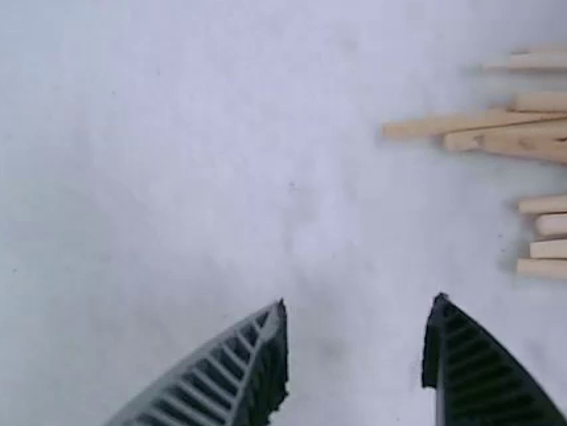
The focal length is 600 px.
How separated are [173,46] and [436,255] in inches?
4.75

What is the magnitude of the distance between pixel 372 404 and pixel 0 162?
160mm

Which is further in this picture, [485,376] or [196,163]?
[196,163]

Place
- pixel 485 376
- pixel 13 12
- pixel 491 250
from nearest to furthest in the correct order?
pixel 485 376 < pixel 491 250 < pixel 13 12

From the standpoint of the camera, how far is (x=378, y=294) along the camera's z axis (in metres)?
0.175

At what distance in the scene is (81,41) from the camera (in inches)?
9.13

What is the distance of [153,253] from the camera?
0.199 meters

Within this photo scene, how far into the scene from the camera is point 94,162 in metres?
0.216

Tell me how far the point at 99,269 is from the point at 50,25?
4.02 inches

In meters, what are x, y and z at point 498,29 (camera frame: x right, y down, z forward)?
(0.068, -0.058, 0.184)

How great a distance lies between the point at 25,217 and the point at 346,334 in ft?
0.401

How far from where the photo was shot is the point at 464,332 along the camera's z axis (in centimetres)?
11.3

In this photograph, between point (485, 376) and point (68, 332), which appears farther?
point (68, 332)

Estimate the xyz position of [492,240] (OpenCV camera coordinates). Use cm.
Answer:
(6.0, 0.8, 16.9)

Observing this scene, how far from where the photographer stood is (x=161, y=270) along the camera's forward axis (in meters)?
0.196

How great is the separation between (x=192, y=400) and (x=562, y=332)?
0.351ft

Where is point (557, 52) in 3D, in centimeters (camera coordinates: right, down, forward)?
(8.3, -4.9, 17.8)

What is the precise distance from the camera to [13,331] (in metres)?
0.206

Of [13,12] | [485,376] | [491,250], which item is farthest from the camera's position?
[13,12]

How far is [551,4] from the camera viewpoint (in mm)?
182

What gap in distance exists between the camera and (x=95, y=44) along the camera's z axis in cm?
23.0

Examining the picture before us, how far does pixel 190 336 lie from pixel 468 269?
8.7cm

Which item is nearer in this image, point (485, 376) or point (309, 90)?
point (485, 376)
